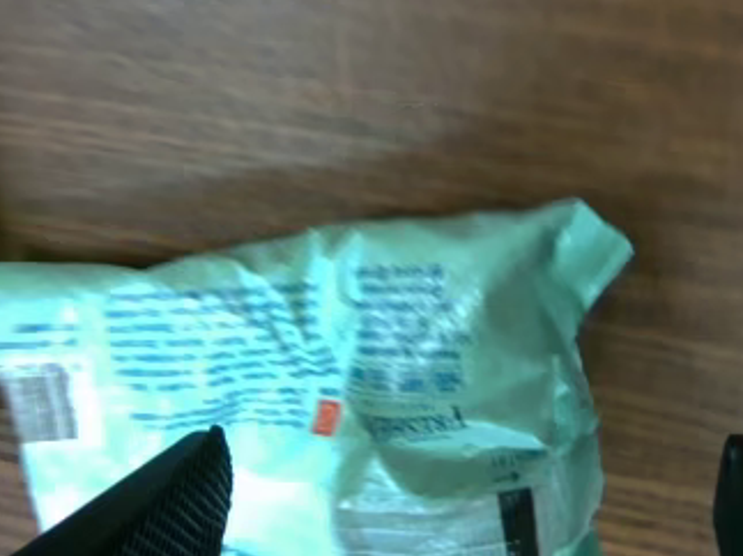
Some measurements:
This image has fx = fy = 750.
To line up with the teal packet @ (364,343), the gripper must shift left.
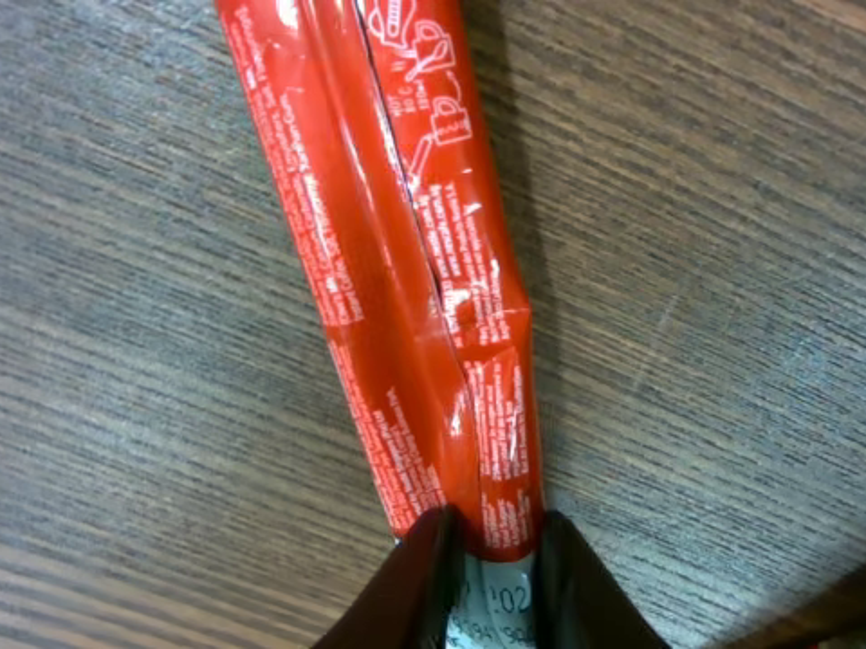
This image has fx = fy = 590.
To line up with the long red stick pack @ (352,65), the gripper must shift left.
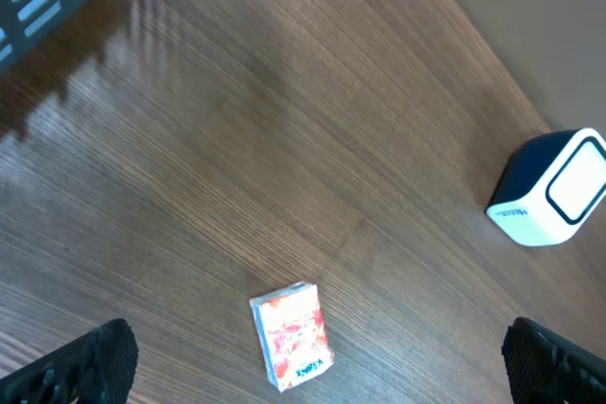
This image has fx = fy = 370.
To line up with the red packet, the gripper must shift left.
